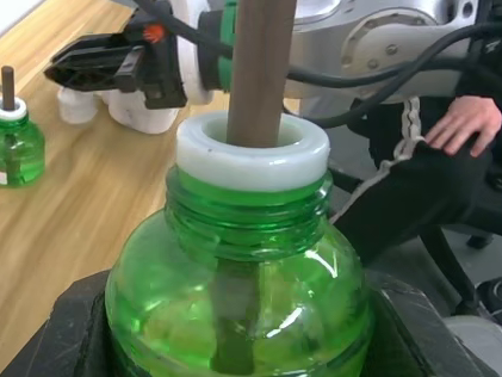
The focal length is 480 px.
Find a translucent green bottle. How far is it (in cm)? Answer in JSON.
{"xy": [240, 314], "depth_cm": 6.8}
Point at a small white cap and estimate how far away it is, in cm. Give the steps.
Location: (296, 165)
Edges: (177, 148), (327, 156)
Apparent span = sqrt((327 - 177)^2 + (156 - 148)^2) = 150 px
Physical span ≈ 2.1 cm
Depth = focal length * physical span / apparent span = 480 * 2.1 / 150 = 6.7 cm
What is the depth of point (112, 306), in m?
0.075
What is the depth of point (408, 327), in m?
0.070
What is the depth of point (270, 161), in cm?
6.1
